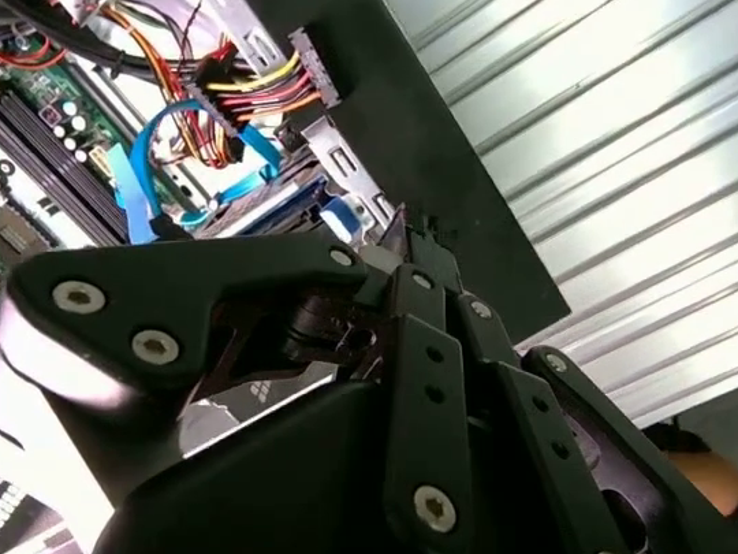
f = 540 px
- quick check: pixel x=681, y=205 or pixel x=280, y=416 closer to cam?
- pixel x=280, y=416
- Compute the depth of pixel x=443, y=549 in camera coordinates. Roughly is fine.
- 6 cm
- How far is pixel x=36, y=170 from me, looking through this camera? Roughly is fine.
- 36 cm
- What's the range from the camera to pixel x=141, y=160? Roughly is fine.
- 17 cm
